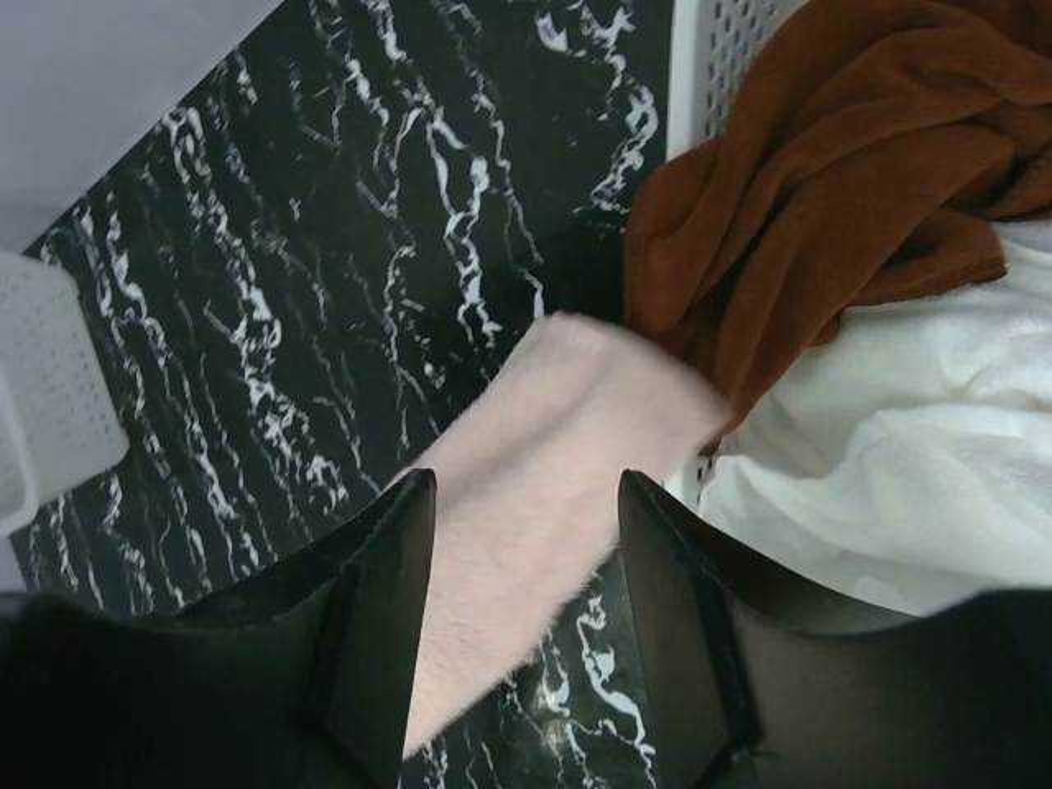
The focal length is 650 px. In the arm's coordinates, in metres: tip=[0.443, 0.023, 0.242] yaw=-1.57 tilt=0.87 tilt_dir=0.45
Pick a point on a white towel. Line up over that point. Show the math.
White towel: at (890, 472)
Going straight down, the gripper lands at: (669, 420)
Gap right in the image ≈ 0.081 m
Gap up in the image ≈ -0.025 m
Image right, in the arm's axes = (cos(yaw), sin(yaw)) = (cos(-1.57), sin(-1.57)) = (0.001, -1.000)
Image up, in the arm's axes = (-sin(yaw), cos(yaw)) = (1.000, 0.001)
Move = gap right · image right + gap up · image up = 0.081 · (0.001, -1.000) + (-0.025) · (1.000, 0.001) = (-0.025, -0.081) m
Goal = tip + move = (0.443, 0.023) + (-0.025, -0.081) = (0.418, -0.058) m
Distance to move = √((-0.025)² + (-0.081)²) = 0.085 m
Lined up already (within 0.02 m)? 0.085 ≥ 0.02, so no
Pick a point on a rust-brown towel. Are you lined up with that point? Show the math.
Rust-brown towel: at (890, 127)
Going straight down, the gripper lands at: (669, 420)
Gap right in the image ≈ 0.074 m
Gap up in the image ≈ 0.113 m
Image right, in the arm's axes = (cos(yaw), sin(yaw)) = (cos(-1.57), sin(-1.57)) = (0.001, -1.000)
Image up, in the arm's axes = (-sin(yaw), cos(yaw)) = (1.000, 0.001)
Move = gap right · image right + gap up · image up = 0.074 · (0.001, -1.000) + 0.113 · (1.000, 0.001) = (0.113, -0.074) m
Goal = tip + move = (0.443, 0.023) + (0.113, -0.074) = (0.556, -0.051) m
Distance to move = √(0.113² + (-0.074)²) = 0.135 m
Lined up (within 0.02 m)? 0.135 ≥ 0.02, so no
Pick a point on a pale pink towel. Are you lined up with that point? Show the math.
Pale pink towel: at (585, 403)
Going straight down, the gripper lands at: (669, 420)
Gap right in the image ≈ -0.033 m
Gap up in the image ≈ 0.006 m
Image right, in the arm's axes = (cos(yaw), sin(yaw)) = (cos(-1.57), sin(-1.57)) = (0.001, -1.000)
Image up, in the arm's axes = (-sin(yaw), cos(yaw)) = (1.000, 0.001)
Move = gap right · image right + gap up · image up = -0.033 · (0.001, -1.000) + 0.006 · (1.000, 0.001) = (0.006, 0.033) m
Goal = tip + move = (0.443, 0.023) + (0.006, 0.033) = (0.449, 0.056) m
Distance to move = √(0.006² + 0.033²) = 0.034 m
Lined up (within 0.02 m)? 0.034 ≥ 0.02, so no
